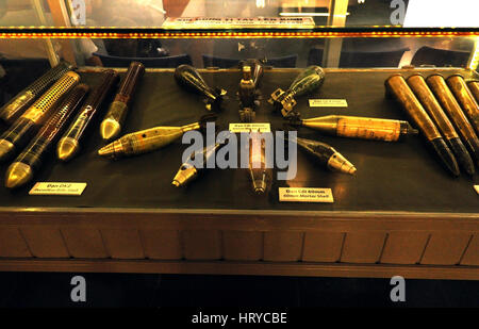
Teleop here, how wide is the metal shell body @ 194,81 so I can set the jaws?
0.07 metres

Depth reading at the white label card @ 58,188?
1.14 metres

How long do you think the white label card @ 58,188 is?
0.15 metres

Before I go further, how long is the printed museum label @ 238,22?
0.45 metres

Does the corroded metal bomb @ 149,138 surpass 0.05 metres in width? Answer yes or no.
yes

